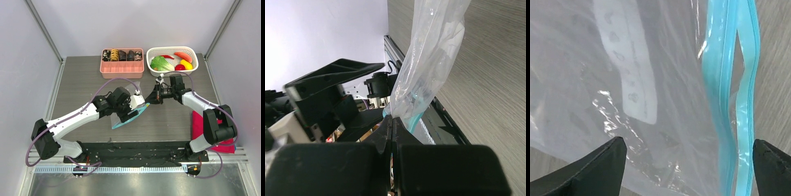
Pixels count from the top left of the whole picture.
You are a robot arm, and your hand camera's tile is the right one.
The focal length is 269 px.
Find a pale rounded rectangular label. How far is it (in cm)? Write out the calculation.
Location: (627, 55)
Opposite edges: (610, 59), (647, 49)
Apparent size = √((647 - 610)² + (59 - 49)²) = 38 px
Physical size ≈ 4.3 cm
Depth = focal length · physical size / apparent size = 269 · 4.3 / 38 = 30.4 cm
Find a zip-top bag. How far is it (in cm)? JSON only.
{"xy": [580, 61], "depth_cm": 29.5}
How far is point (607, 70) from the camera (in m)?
0.293
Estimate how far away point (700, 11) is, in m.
0.260
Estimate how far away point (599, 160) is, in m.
0.108
